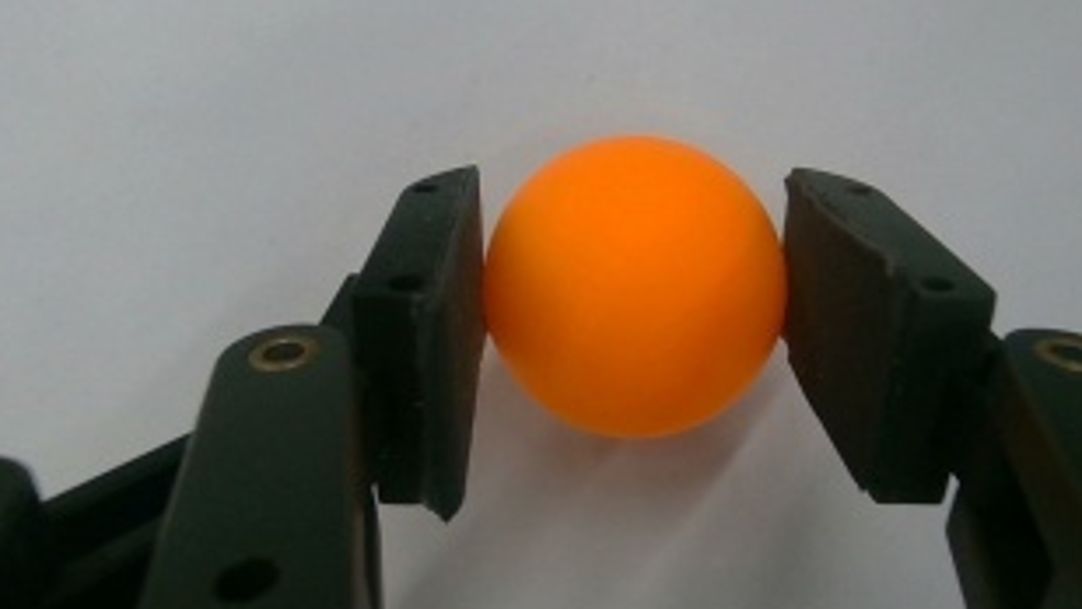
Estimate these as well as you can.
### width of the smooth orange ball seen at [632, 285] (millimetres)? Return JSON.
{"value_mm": 37}

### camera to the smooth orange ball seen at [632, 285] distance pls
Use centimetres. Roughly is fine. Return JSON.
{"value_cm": 9}

